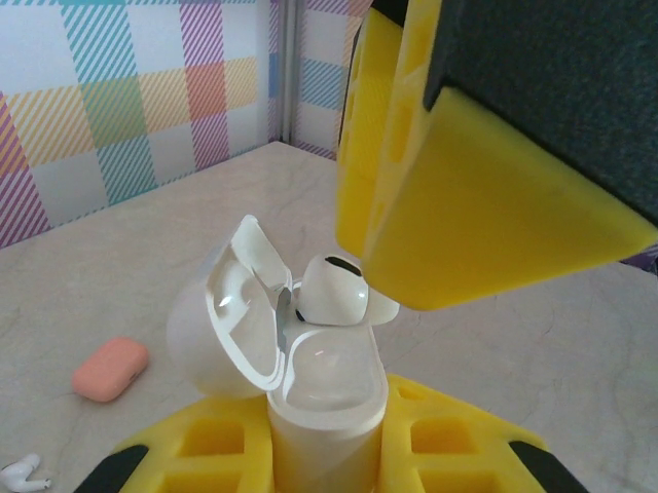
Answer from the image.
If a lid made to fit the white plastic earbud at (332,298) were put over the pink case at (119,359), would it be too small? yes
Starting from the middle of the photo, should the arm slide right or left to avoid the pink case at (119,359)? right
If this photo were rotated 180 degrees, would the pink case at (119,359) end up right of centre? yes
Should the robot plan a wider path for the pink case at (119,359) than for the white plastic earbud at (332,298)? yes
